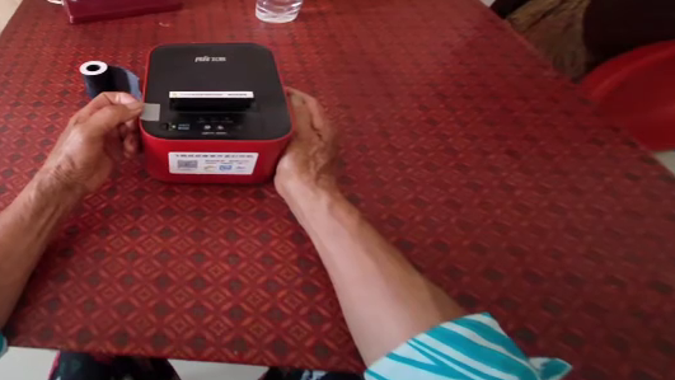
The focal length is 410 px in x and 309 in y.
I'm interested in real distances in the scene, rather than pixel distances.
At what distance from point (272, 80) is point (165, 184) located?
0.532 feet

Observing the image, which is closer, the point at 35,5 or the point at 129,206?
the point at 129,206

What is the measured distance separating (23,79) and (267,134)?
13.45 inches

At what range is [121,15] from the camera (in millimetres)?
507

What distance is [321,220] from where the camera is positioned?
0.359 meters

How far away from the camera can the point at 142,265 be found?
332mm

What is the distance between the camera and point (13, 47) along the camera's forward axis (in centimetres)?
42.1

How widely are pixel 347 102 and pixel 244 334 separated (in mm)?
327

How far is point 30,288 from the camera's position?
0.292 metres

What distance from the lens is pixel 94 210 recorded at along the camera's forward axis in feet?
1.115

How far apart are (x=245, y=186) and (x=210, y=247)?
0.083 metres

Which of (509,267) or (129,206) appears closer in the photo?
(129,206)

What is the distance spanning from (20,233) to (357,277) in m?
0.242

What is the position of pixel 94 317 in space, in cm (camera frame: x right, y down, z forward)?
(-17.0, 13.2, 29.9)

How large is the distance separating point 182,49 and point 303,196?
0.208m

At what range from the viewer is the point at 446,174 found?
0.482m

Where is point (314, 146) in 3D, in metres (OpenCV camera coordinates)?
(-0.014, -0.045, 0.362)

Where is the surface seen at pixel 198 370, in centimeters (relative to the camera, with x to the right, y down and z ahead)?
(-34.7, 60.4, 116.0)

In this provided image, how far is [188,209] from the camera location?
1.215 ft

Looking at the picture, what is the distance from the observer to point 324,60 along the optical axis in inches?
21.45

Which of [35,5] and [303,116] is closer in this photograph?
[303,116]
